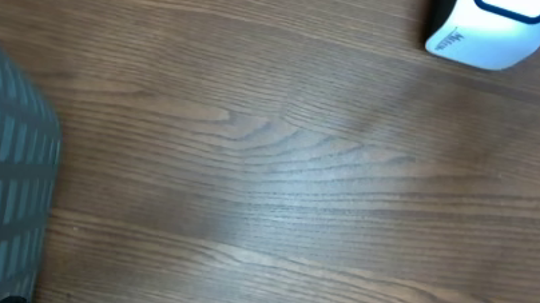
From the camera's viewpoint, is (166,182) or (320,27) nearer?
(166,182)

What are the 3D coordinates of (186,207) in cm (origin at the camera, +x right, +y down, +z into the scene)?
(-7.8, 5.2, 39.6)

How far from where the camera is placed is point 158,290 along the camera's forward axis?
15.19 inches

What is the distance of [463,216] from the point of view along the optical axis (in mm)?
437

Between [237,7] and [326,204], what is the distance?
0.680 ft

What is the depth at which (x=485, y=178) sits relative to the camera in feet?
1.456

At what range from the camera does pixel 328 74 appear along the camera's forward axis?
427mm

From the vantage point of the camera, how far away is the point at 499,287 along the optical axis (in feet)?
1.433

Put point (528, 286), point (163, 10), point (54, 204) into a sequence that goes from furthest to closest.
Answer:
point (528, 286), point (163, 10), point (54, 204)

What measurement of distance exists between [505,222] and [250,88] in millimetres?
288

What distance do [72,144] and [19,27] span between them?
0.118m

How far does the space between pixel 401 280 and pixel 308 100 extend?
197 millimetres

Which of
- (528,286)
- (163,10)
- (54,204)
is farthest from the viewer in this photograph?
(528,286)

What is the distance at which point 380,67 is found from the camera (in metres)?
0.436

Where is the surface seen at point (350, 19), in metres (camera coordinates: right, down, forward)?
(0.078, -0.129, 0.436)

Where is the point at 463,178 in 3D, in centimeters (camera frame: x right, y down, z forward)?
(19.1, 2.7, 44.0)

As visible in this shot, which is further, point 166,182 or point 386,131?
point 386,131

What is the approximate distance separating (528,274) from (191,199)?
0.345 metres

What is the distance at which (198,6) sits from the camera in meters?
0.414

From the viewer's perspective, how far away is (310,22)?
1.408ft

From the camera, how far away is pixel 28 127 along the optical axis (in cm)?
26.6

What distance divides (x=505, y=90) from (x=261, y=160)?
0.859 feet

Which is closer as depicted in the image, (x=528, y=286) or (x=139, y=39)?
(x=139, y=39)
